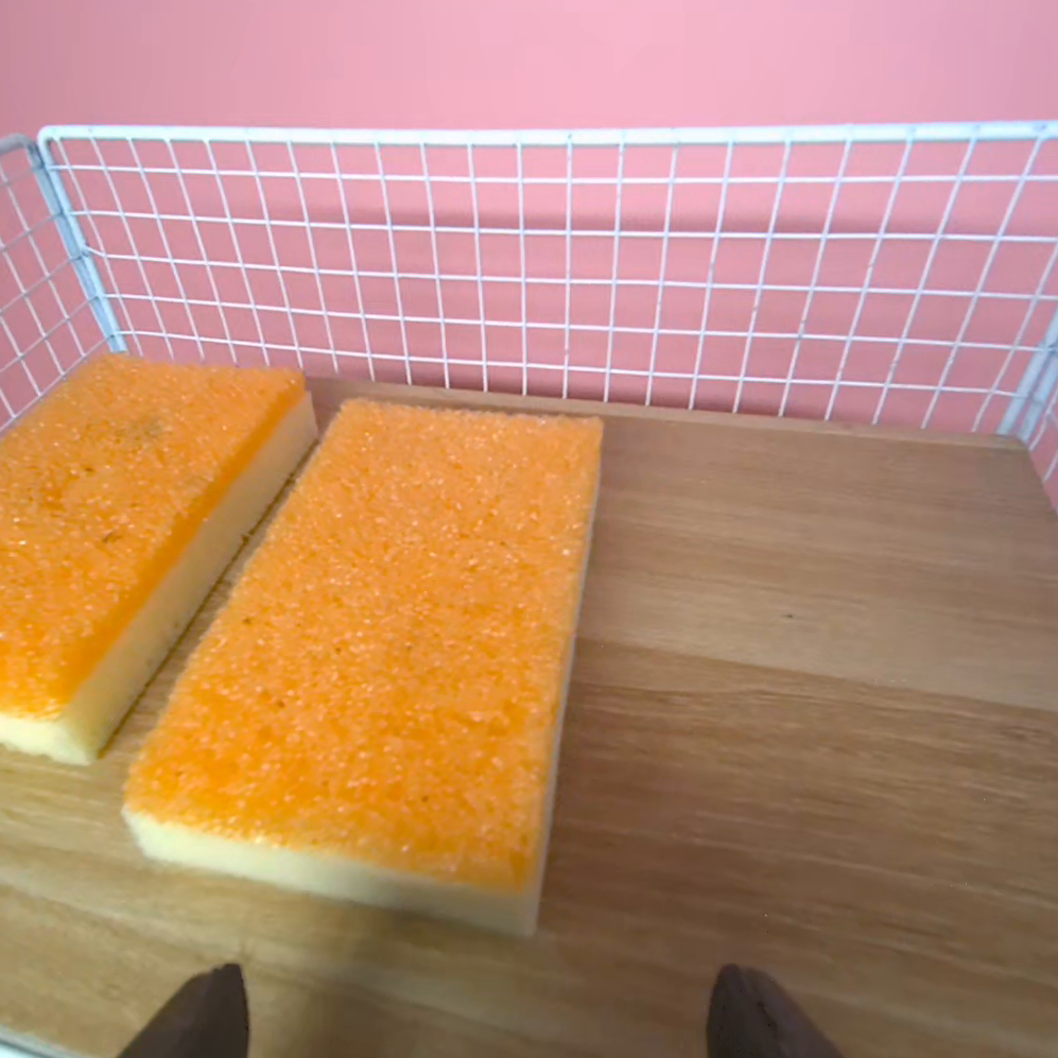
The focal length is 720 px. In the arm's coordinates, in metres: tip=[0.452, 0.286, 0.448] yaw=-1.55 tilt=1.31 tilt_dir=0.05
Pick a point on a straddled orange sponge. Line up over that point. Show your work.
Straddled orange sponge: at (348, 755)
Going straight down, the gripper lands at: (471, 1054)
Gap right in the picture ≈ -0.018 m
Gap up in the picture ≈ 0.035 m
Picture right, in the arm's axes = (cos(yaw), sin(yaw)) = (cos(-1.55), sin(-1.55)) = (0.021, -1.000)
Picture up, in the arm's axes = (-sin(yaw), cos(yaw)) = (1.000, 0.021)
Move = gap right × picture right + gap up × picture up = -0.018 × (0.021, -1.000) + 0.035 × (1.000, 0.021) = (0.035, 0.019) m
New position = tip + move = (0.452, 0.286) + (0.035, 0.019) = (0.487, 0.305) m
Distance to move = √(0.035² + 0.019²) = 0.040 m
Already lined up (within 0.02 m)? 0.040 ≥ 0.02, so no
